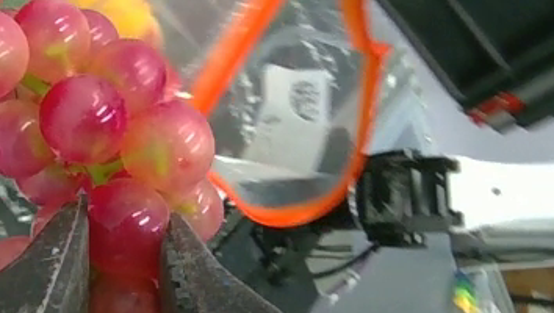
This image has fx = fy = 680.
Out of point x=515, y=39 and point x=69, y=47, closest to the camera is point x=69, y=47.
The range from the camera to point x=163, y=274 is 10.1 centimetres.
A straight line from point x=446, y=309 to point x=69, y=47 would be 87.3 centimetres long.
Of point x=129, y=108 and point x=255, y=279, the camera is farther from point x=255, y=279.
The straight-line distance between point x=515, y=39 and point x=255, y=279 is 39.2 centimetres.
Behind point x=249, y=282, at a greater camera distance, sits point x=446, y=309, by 30.3 centimetres.
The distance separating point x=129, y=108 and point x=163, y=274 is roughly 4.4 centimetres.
